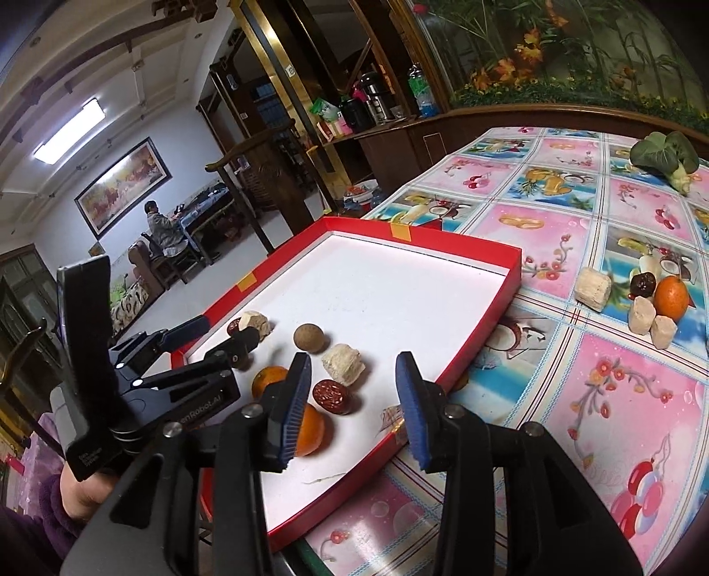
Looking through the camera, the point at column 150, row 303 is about 3.40 m away.
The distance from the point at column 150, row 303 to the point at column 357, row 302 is 4.45 m.
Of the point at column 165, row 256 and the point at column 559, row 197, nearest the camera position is the point at column 559, row 197.
